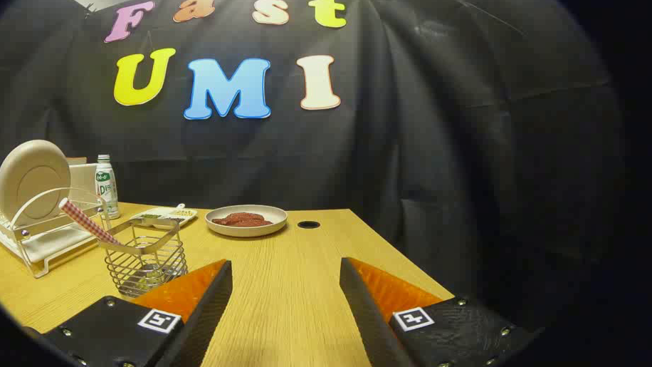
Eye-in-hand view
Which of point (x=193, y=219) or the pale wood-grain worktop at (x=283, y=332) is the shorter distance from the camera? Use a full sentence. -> Between the pale wood-grain worktop at (x=283, y=332) and point (x=193, y=219), the nearer to the camera turns out to be the pale wood-grain worktop at (x=283, y=332).
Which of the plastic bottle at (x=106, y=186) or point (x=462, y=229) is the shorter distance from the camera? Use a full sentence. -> Between point (x=462, y=229) and the plastic bottle at (x=106, y=186), the nearer to the camera turns out to be the plastic bottle at (x=106, y=186).
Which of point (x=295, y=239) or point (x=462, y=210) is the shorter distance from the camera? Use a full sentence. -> Between point (x=462, y=210) and point (x=295, y=239), the nearer to the camera turns out to be point (x=295, y=239).
